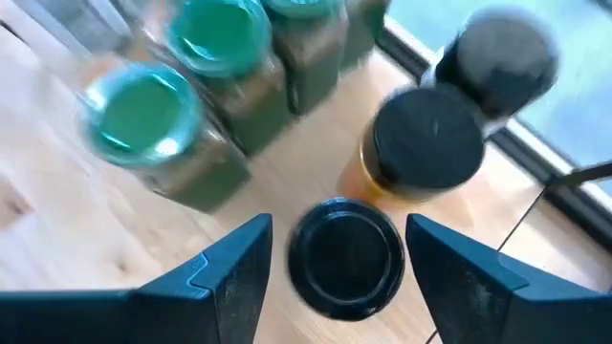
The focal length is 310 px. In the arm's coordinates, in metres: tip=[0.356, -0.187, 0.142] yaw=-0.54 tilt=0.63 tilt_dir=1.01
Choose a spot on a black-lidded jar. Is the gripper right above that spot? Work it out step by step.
Black-lidded jar: at (346, 257)
Where the gripper would land: (339, 226)
Error right in the picture ≈ 0.003 m
Error up in the picture ≈ -0.010 m
Picture right, in the arm's axes = (cos(yaw), sin(yaw)) = (cos(-0.54), sin(-0.54)) = (0.858, -0.514)
Picture up, in the arm's axes = (-sin(yaw), cos(yaw)) = (0.514, 0.858)
Move = error right * picture right + error up * picture up = 0.003 * (0.858, -0.514) + (-0.010) * (0.514, 0.858) = (-0.003, -0.010) m
New position = tip + move = (0.356, -0.187) + (-0.003, -0.010) = (0.353, -0.197) m
Length of the move = sqrt((-0.003)^2 + (-0.010)^2) = 0.010 m
Lined up (within 0.02 m)? 0.010 < 0.02, so yes
